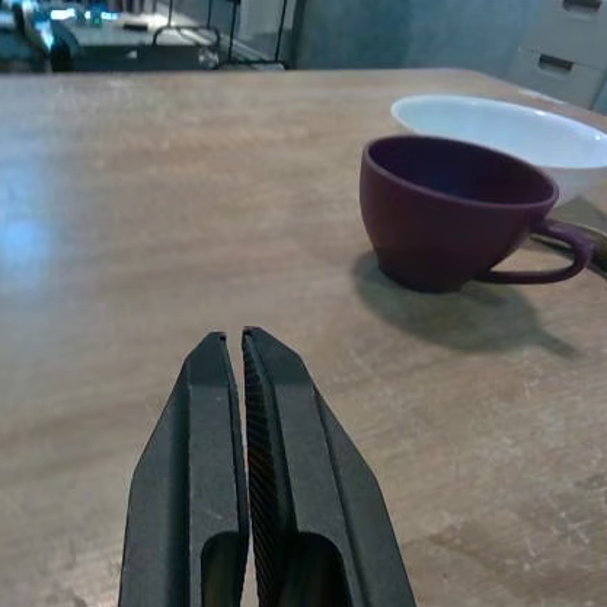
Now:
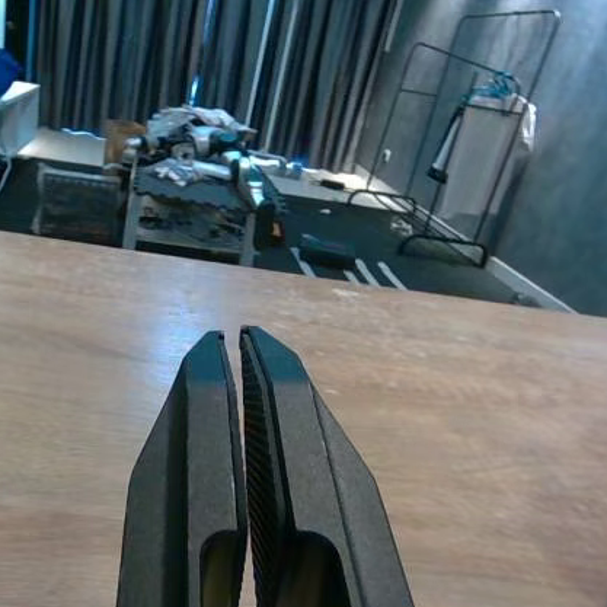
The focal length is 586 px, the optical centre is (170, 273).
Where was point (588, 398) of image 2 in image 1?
[348, 128]
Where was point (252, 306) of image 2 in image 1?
[18, 109]
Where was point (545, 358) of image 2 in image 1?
[312, 106]
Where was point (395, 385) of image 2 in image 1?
[167, 147]
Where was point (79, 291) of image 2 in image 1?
out of view
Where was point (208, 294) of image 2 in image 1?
out of view
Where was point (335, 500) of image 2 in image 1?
on the gripper
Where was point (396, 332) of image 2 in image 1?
[171, 107]
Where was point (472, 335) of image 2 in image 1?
[246, 98]
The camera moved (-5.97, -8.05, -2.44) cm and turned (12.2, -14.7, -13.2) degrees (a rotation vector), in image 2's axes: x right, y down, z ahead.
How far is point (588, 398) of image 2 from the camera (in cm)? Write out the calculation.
Match in image 1: (348, 128)
Lens distortion: small
Without the rotation = (348, 128) rotated by (-12.2, 14.7, 13.2) degrees = (541, 312)
Disparity in y = 312 - 398 = -86 px
Pixels from centre = 312 - 273 = 39 px
Depth = (focal length × move down - pixels from centre × move ahead) / disparity = (586 × (-8.05) - 39 × (-2.44)) / (-86) = (-4717.3 - (-95.16)) / (-86) = -4622.14 / (-86) = 53.7 cm
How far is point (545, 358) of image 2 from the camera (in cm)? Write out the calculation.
Match in image 1: (312, 106)
Lens distortion: small
Without the rotation = (312, 106) rotated by (-12.2, 14.7, 13.2) degrees = (501, 281)
Disparity in y = 281 - 358 = -77 px
Pixels from centre = 281 - 273 = 8 px
Depth = (focal length × move down - pixels from centre × move ahead) / disparity = (586 × (-8.05) - 8 × (-2.44)) / (-77) = (-4717.3 - (-19.52)) / (-77) = -4697.78 / (-77) = 61.0 cm
